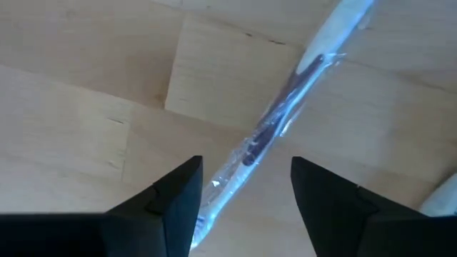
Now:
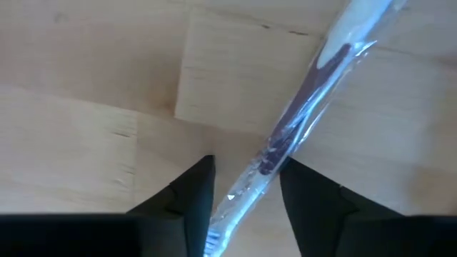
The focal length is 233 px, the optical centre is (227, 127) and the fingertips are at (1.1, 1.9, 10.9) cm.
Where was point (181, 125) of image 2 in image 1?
[171, 116]
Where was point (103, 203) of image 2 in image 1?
[95, 181]
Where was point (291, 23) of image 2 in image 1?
[271, 33]
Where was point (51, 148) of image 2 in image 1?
[53, 129]
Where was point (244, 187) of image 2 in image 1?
[227, 176]
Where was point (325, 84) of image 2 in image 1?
[302, 87]
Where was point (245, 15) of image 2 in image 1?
[232, 24]
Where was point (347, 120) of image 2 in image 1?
[319, 121]
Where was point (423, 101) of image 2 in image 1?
[385, 109]
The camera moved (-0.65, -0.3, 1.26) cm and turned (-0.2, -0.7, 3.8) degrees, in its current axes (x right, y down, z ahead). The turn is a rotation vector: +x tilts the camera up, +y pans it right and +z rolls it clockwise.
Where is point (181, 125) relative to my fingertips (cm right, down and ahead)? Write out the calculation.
In image 1: (171, 116)
Lens distortion: small
Without the rotation = (171, 116) rotated by (0.2, 0.7, -3.8) degrees = (173, 119)
Disparity in x = 173 − 181 = -8 px, too small to triangulate
Estimated depth ≈ 10.2 cm
Right of the camera = (x − centre x) × depth / focal length = (181 − 227) × 10.2 / 233 = -2.0 cm
Down from the camera = (y − centre y) × depth / focal length = (125 − 127) × 10.2 / 233 = -0.1 cm
From the fingertips = (right, down, depth) − fingertips = (-2.0, -0.1, 10.2) − (1.1, 1.9, 10.9) = (-3.1, -2.0, -0.7) cm
Would the fingertips close on that exact spot? no
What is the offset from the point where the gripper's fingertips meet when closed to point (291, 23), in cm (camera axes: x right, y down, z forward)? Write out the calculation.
In image 1: (271, 33)
Lens distortion: small
Without the rotation = (271, 33) rotated by (0.2, 0.7, -3.8) degrees = (268, 29)
Disparity in x = 268 − 291 = -23 px
Pixels from centre = 268 − 227 = 41 px
Depth = (focal length × move right − pixels from centre × move ahead) / disparity = (233 × (-0.65) − 41 × 1.26) / (-23) = (-151.45 − 51.66) / (-23) = -203.11 / (-23) = 8.8 cm
Right of the camera = (x − centre x) × depth / focal length = (291 − 227) × 8.8 / 233 = 2.4 cm
Down from the camera = (y − centre y) × depth / focal length = (23 − 127) × 8.8 / 233 = -3.9 cm
From the fingertips = (right, down, depth) − fingertips = (2.4, -3.9, 8.8) − (1.1, 1.9, 10.9) = (1.3, -5.8, -2.1) cm
Would the fingertips close on that exact spot? no
